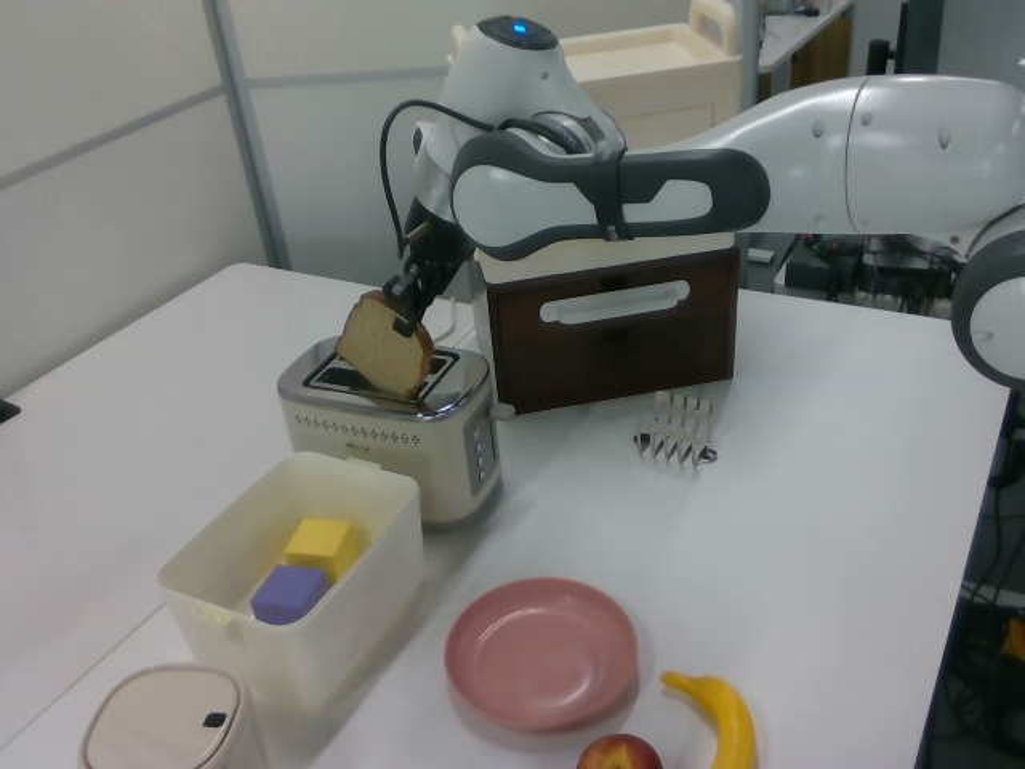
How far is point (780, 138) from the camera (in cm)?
67.4
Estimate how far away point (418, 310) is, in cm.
102.0
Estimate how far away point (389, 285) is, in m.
0.96
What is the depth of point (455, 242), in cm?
93.5
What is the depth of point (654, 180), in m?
0.70
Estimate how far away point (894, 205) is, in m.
0.66
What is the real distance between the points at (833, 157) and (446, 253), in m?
0.40
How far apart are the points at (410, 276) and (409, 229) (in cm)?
4.5
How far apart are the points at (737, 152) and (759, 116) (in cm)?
3.8
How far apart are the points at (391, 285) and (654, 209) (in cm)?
33.6
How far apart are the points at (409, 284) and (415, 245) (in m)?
0.04
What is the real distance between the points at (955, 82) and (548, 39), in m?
0.33
